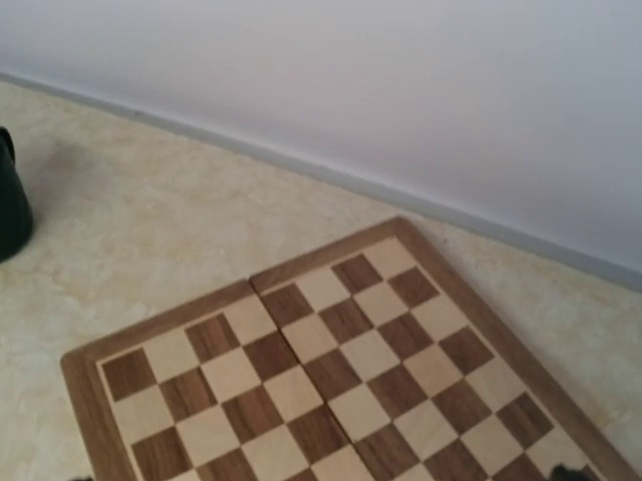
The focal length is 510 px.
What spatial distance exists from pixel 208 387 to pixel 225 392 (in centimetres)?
1.2

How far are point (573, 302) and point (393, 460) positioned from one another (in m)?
0.221

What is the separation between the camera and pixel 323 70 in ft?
1.486

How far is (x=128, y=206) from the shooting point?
45.3 cm

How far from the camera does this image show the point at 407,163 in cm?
48.4

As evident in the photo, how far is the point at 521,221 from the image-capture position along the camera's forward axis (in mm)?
468

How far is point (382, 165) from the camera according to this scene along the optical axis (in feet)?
1.635

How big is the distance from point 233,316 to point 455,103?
9.97 inches

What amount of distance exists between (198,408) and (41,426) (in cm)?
11.5

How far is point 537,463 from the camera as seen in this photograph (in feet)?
0.934

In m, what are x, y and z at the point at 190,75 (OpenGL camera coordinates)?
(-0.134, 0.176, -0.523)

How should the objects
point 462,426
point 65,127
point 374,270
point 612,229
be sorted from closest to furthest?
point 462,426 → point 374,270 → point 612,229 → point 65,127

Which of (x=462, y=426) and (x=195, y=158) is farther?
(x=195, y=158)

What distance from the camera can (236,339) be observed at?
1.104ft

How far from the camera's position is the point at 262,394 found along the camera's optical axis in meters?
0.311

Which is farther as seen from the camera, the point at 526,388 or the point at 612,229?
the point at 612,229

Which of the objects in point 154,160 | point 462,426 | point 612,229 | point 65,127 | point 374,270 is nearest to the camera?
point 462,426

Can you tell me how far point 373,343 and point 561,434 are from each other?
0.137 m

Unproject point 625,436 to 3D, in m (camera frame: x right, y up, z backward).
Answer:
(0.222, -0.141, -0.321)

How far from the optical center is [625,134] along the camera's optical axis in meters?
0.367

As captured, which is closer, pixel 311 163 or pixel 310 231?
pixel 310 231

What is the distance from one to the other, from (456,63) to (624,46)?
0.130 metres

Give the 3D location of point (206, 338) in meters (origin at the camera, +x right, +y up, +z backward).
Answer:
(-0.074, -0.065, -0.336)
